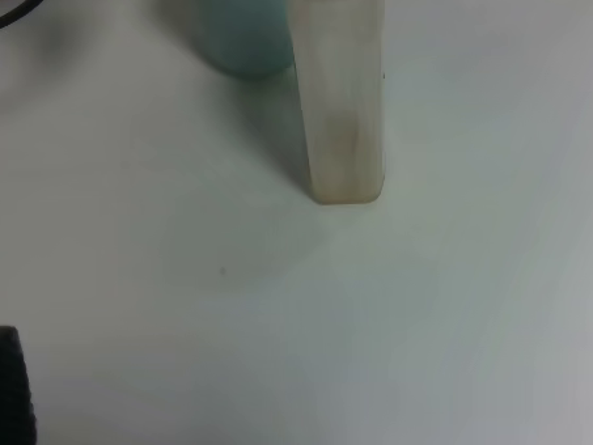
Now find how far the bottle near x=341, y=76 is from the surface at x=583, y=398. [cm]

roughly 17.3 centimetres

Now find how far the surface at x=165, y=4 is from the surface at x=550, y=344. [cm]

roughly 31.8 centimetres

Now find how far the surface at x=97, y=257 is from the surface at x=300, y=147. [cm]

roughly 12.0 centimetres

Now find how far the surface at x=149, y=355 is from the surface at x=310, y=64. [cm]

roughly 14.8 centimetres

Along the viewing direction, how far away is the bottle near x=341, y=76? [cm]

I'd estimate 33.7 centimetres.

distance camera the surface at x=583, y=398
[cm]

Close to 34.1 centimetres.

